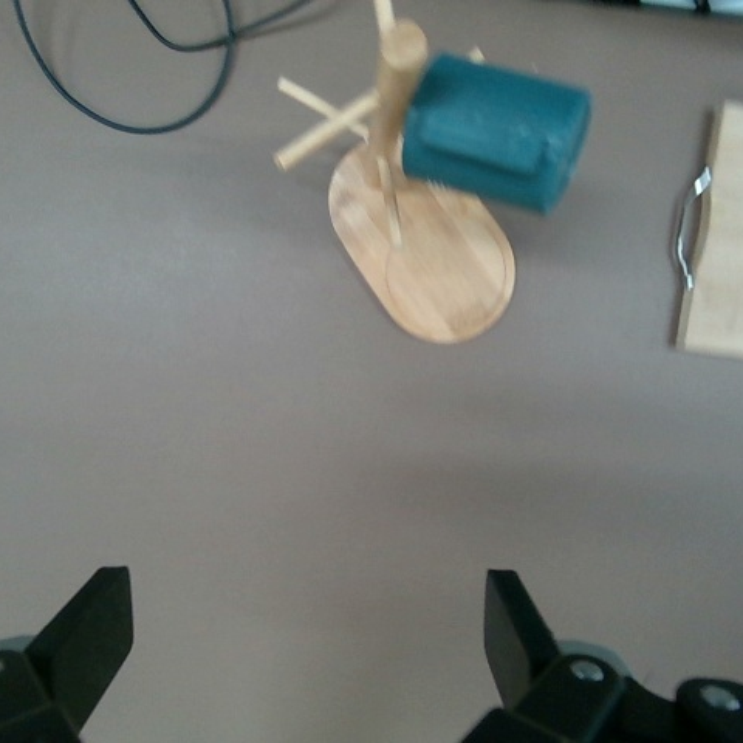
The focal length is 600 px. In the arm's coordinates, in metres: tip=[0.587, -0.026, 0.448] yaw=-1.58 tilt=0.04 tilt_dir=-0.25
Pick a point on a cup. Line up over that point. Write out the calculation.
Cup: at (496, 130)
Spot straight below the gripper: (332, 417)
Error right in the image ~ 0.102 m
Error up in the image ~ 0.194 m
Image right, in the arm's axes = (cos(yaw), sin(yaw)) = (cos(-1.58), sin(-1.58)) = (-0.009, -1.000)
Image up, in the arm's axes = (-sin(yaw), cos(yaw)) = (1.000, -0.009)
Move = error right * image right + error up * image up = 0.102 * (-0.009, -1.000) + 0.194 * (1.000, -0.009) = (0.193, -0.104) m
Goal = tip + move = (0.587, -0.026) + (0.193, -0.104) = (0.780, -0.130) m
Distance to move = sqrt(0.193**2 + (-0.104)**2) = 0.219 m
Lined up already (within 0.02 m)? 0.219 >= 0.02, so no
